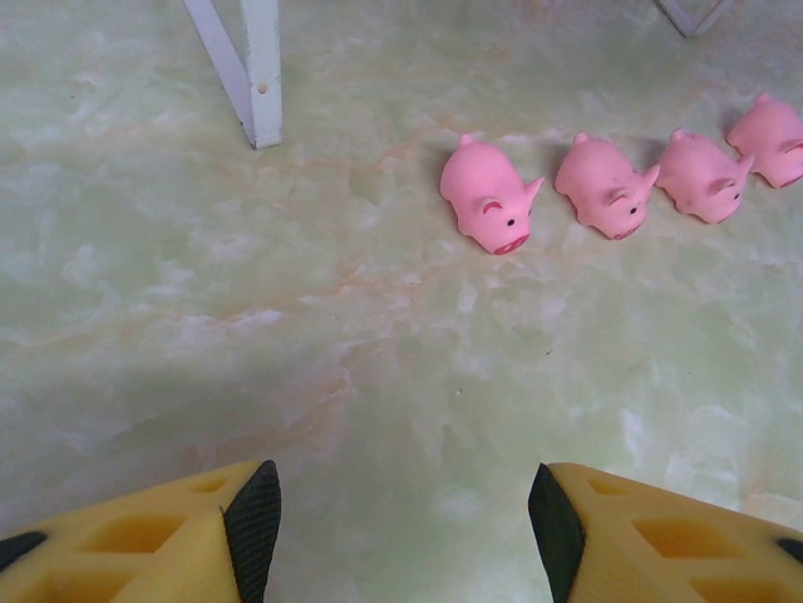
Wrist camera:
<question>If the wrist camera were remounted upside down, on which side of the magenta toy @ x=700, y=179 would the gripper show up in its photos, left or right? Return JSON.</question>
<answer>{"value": "right"}</answer>
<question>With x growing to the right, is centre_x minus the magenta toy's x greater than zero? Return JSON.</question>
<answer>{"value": "no"}</answer>
